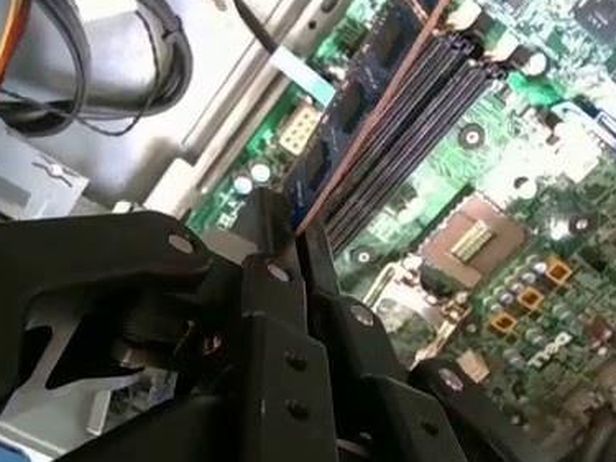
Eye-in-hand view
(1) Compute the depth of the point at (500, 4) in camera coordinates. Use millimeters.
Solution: Roughly 274 millimeters from the viewpoint.
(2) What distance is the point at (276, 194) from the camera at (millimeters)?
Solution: 155 millimeters, roughly.
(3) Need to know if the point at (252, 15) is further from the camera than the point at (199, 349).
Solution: Yes
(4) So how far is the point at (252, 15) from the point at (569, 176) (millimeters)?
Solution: It comes to 165 millimeters.
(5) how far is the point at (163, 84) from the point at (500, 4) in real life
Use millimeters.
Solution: My estimate is 145 millimeters.
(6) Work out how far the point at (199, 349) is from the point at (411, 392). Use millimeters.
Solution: About 35 millimeters.
